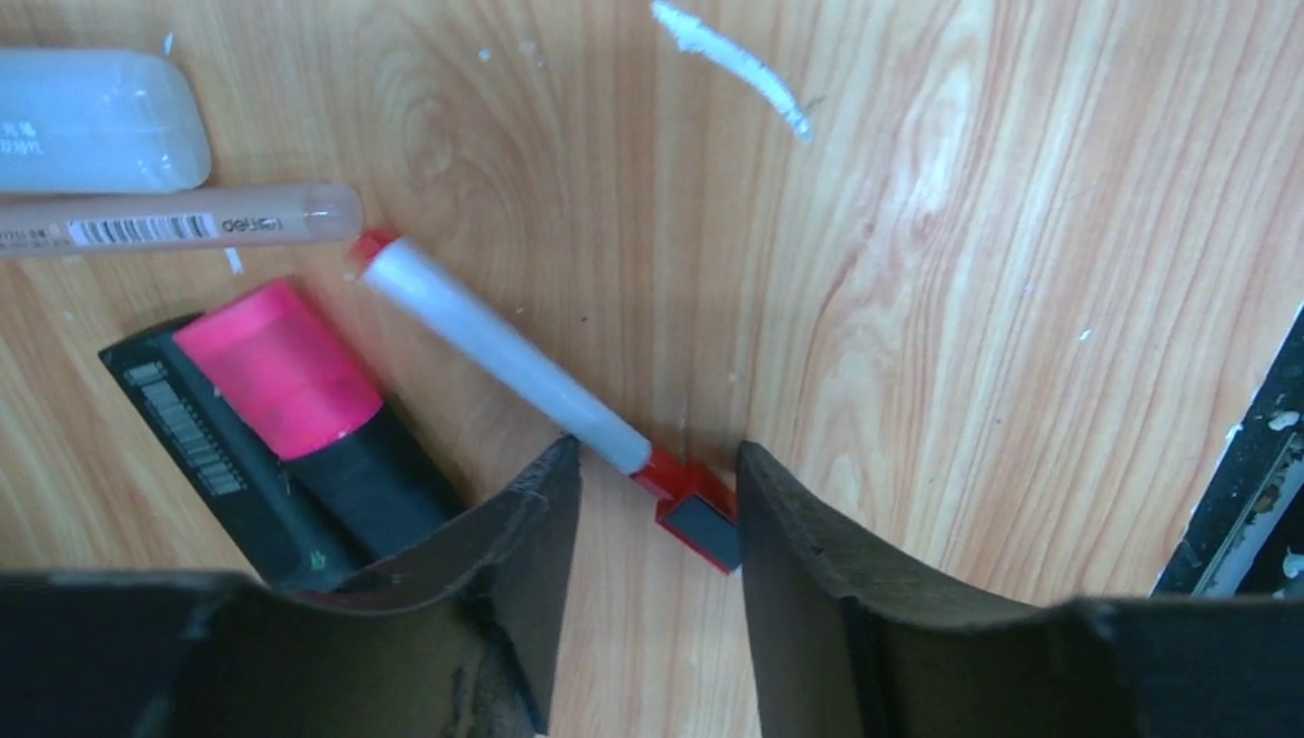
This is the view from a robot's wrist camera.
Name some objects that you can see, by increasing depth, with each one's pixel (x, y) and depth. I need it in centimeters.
1. translucent white bottle: [73, 120]; 11.1 cm
2. clear plastic tube: [299, 212]; 12.1 cm
3. black and pink bottle: [279, 365]; 12.9 cm
4. red and white marker: [694, 505]; 14.9 cm

